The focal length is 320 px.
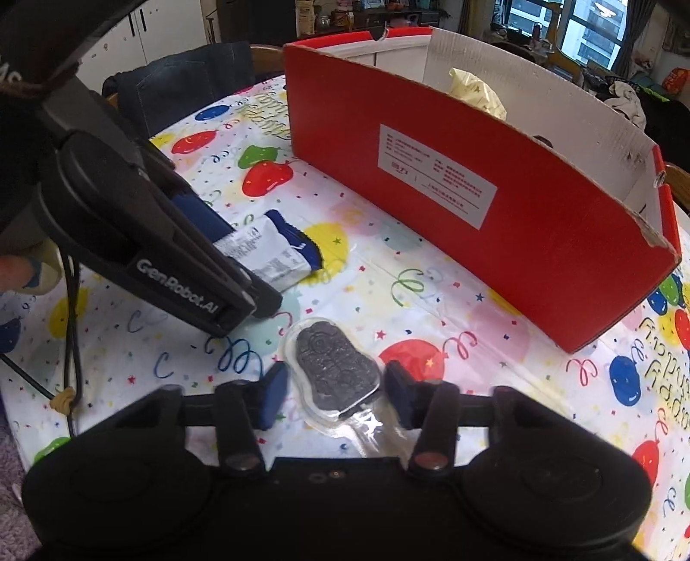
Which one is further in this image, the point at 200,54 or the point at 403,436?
the point at 200,54

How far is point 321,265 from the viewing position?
0.662 ft

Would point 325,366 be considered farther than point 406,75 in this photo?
No

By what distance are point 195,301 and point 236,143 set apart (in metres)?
0.26

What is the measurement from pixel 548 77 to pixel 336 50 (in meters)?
0.21

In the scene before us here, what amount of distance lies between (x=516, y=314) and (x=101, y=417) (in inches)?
10.72

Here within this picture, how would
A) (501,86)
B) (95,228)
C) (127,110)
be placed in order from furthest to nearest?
(127,110) > (501,86) > (95,228)

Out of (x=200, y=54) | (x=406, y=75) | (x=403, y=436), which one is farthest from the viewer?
(x=200, y=54)

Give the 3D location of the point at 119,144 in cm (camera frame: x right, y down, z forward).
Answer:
(-9.4, -6.4, 10.3)

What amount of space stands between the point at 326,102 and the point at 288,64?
0.05 meters

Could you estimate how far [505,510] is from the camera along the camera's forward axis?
39 mm

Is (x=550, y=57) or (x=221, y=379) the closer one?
(x=221, y=379)

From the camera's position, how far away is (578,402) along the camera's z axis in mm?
152

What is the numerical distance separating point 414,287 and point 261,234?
0.10 m

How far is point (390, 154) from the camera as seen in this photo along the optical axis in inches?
7.38

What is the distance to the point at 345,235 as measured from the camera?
0.22 m

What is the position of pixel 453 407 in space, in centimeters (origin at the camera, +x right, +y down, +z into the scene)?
(3.1, 3.1, 8.0)

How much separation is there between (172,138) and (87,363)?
0.888ft

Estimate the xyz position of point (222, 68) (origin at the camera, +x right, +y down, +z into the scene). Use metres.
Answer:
(-0.215, -0.415, 0.458)

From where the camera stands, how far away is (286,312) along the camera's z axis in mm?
187

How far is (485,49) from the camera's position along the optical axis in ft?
0.80

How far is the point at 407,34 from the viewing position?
0.812 ft

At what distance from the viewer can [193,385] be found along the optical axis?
0.16 meters
